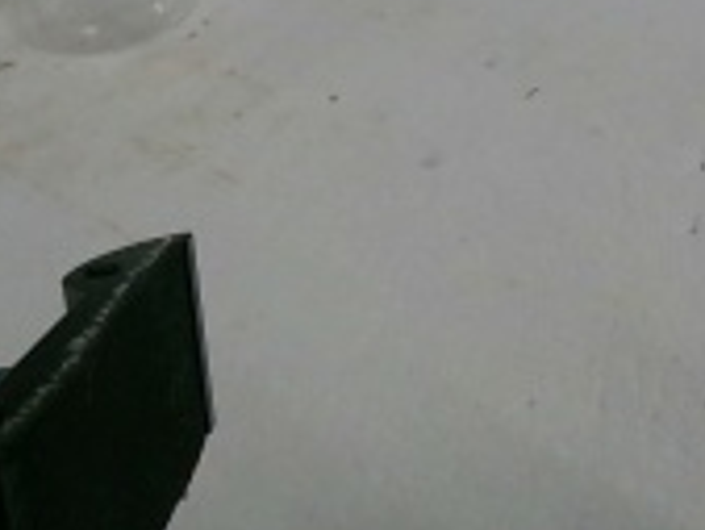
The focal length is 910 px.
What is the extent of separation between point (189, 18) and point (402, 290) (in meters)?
0.110

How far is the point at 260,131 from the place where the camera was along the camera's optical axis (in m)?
0.200

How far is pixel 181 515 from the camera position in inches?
5.45

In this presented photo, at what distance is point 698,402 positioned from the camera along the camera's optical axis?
0.462 ft

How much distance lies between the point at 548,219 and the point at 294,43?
85 mm

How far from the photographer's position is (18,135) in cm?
20.6

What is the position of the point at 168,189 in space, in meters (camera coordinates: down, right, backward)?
(-0.015, -0.036, -0.189)

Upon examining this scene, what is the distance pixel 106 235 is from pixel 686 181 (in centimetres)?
11.5

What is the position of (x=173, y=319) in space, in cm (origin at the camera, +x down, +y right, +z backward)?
(0.5, -1.8, -9.6)

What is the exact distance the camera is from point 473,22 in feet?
0.734

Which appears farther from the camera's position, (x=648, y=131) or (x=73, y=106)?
(x=73, y=106)

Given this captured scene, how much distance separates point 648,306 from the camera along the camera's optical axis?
156 mm

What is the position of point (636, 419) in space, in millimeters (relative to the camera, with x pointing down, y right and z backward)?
(25, 45, -140)

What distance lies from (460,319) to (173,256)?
0.236 feet

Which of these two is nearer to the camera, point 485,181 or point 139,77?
point 485,181

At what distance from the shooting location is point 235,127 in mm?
201

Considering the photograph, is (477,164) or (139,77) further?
(139,77)

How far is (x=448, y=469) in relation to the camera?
0.138m

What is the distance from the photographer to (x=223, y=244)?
0.578 ft

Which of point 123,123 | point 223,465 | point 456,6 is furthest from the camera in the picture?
point 456,6

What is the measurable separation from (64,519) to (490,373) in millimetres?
88

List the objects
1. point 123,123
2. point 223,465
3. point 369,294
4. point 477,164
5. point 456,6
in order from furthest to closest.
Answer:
point 456,6 > point 123,123 > point 477,164 > point 369,294 > point 223,465

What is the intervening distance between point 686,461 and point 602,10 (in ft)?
0.430
